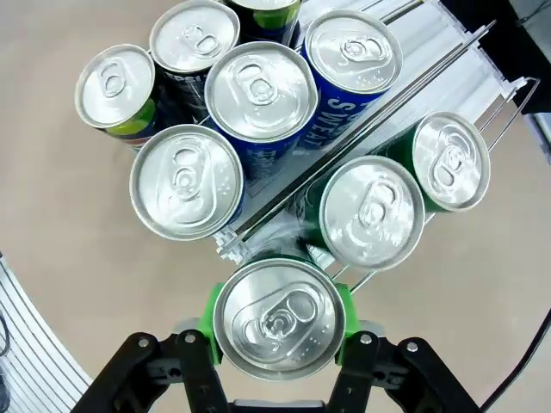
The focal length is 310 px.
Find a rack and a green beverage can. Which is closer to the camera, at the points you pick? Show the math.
Rack: at (441, 52), depth ≈ 28.0 cm
Green beverage can: at (362, 212), depth ≈ 13.5 cm
Compare the depths: 13.5 < 28.0
Closer to the camera: green beverage can
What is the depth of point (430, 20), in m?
0.279
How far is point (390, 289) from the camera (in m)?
0.280
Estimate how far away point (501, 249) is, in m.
0.287
